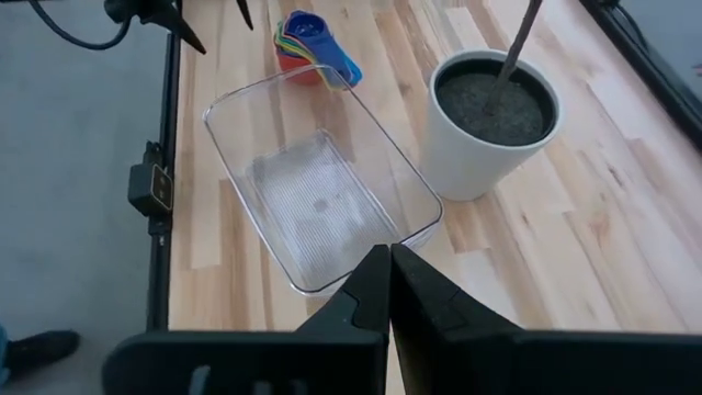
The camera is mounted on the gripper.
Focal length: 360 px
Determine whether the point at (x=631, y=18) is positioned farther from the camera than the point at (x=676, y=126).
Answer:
yes
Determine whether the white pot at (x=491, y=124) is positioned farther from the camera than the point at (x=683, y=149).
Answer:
no
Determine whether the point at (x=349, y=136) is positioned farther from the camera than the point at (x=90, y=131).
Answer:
no
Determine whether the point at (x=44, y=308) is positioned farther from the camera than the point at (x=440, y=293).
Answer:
yes
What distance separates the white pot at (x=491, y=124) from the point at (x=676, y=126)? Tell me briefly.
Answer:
Roughly 39.0 centimetres.
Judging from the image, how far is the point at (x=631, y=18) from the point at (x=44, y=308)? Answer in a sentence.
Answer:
They're about 172.9 centimetres apart.
